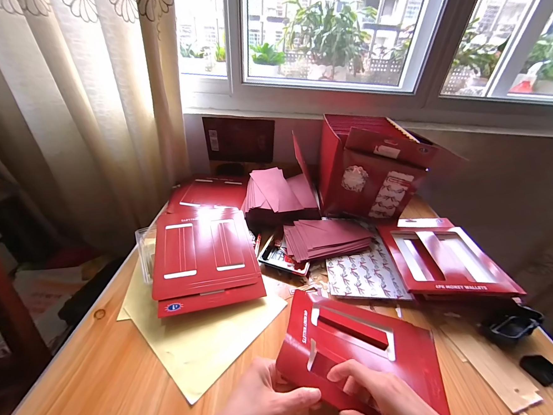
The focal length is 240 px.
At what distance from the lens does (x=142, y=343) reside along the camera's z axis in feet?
1.283

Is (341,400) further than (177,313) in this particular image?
No

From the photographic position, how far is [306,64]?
1.182 m

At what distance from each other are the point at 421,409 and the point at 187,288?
1.245 ft

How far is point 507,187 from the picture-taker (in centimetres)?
126.9

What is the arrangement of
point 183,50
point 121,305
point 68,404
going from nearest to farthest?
point 68,404 → point 121,305 → point 183,50

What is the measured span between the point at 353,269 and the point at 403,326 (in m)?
0.138

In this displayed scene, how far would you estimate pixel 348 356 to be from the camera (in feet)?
1.220

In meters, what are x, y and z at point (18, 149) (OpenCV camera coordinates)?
(-0.883, -0.199, 0.813)

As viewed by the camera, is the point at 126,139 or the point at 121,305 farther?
the point at 126,139

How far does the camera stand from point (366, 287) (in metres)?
0.492

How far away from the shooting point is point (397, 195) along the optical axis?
0.599 m

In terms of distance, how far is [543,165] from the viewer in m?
1.098

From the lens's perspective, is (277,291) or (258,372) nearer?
(258,372)

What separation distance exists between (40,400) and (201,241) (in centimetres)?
31.9

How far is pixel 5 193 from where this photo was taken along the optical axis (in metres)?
0.829

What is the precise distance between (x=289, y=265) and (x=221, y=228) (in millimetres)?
184

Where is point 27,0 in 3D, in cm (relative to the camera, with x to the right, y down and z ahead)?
(-57.2, -47.7, 54.6)

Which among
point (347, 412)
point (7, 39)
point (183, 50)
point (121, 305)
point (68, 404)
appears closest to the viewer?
point (347, 412)

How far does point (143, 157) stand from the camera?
756mm

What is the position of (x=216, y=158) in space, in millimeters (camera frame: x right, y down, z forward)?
(-220, -179, 866)

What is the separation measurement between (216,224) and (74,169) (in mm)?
630

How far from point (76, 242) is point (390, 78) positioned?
67.38 inches
